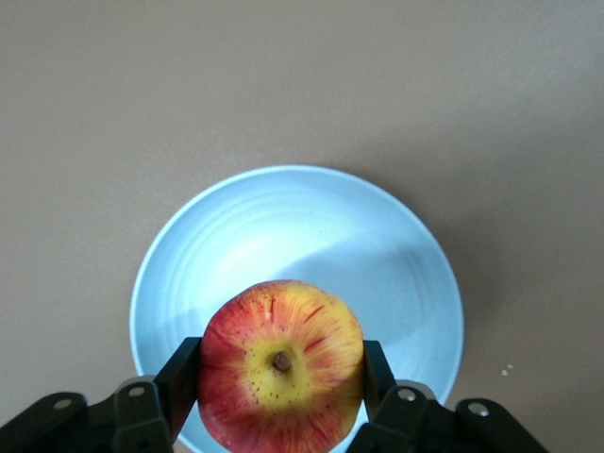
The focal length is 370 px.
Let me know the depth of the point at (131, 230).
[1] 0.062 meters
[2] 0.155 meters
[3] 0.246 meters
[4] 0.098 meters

3

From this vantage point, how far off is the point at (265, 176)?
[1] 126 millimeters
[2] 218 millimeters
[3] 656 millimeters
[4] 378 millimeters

2

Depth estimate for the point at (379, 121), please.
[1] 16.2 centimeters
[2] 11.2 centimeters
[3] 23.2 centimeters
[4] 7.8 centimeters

3

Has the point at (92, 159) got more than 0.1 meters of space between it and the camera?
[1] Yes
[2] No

1

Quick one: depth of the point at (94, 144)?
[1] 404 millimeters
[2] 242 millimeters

2

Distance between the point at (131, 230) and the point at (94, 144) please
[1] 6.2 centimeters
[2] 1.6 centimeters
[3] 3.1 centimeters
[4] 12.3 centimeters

1

